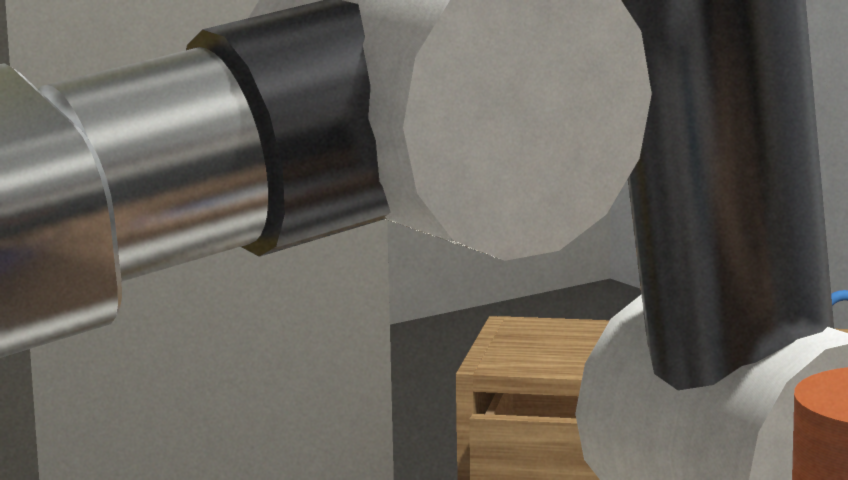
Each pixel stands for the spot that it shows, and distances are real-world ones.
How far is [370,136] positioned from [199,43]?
0.06 meters

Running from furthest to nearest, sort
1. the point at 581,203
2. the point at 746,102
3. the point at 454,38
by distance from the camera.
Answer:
the point at 746,102 → the point at 581,203 → the point at 454,38

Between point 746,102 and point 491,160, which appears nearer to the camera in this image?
point 491,160

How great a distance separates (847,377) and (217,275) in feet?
5.15

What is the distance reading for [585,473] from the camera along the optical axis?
190.1 centimetres

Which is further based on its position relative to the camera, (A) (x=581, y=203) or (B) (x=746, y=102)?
(B) (x=746, y=102)

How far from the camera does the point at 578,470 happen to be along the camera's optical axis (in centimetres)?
190.2

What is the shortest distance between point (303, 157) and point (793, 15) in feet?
0.66

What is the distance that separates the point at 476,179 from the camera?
0.57 metres

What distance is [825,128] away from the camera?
428.4 cm

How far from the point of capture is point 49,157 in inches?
20.53

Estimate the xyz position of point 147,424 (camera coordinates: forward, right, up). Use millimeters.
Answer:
(1870, -253, -169)

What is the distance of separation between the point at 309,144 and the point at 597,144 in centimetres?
8.8

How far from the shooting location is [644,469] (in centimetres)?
73.8

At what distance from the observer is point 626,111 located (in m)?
0.60

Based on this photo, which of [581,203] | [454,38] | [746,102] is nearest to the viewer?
[454,38]

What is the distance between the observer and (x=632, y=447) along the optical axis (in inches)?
29.10

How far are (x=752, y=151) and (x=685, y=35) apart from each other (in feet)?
0.15

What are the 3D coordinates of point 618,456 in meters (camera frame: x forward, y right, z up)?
(0.749, 0.071, -0.079)

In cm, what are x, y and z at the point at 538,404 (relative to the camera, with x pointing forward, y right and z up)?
(210.7, 11.8, -17.0)

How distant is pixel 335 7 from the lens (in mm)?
588

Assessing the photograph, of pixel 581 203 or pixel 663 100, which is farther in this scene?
pixel 663 100

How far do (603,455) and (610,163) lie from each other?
189mm
